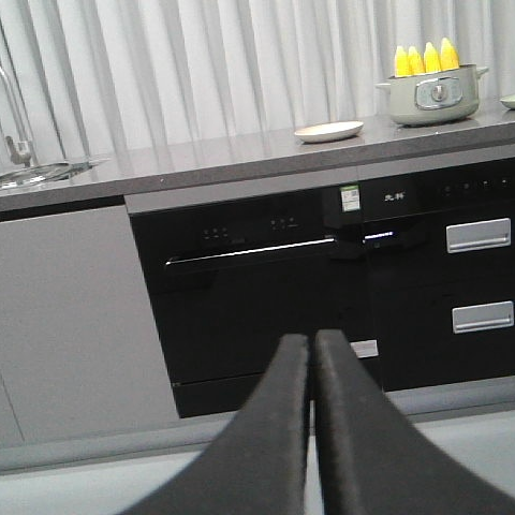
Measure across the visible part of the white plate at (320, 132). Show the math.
True size ≈ 16.9 cm
Edges: (298, 136), (360, 127)
Size in pixels = √((360 - 298)² + (136 - 127)²) = 63 px
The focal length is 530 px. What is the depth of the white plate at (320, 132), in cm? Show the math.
Depth = focal length · true size / size in pixels = 530 · 16.9 / 63 = 142.2 cm
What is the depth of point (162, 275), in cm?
138.5
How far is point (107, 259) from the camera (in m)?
1.368
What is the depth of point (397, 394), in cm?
152.3
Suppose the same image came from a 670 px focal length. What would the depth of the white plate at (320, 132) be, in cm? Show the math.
Depth = focal length · true size / size in pixels = 670 · 16.9 / 63 = 179.7 cm
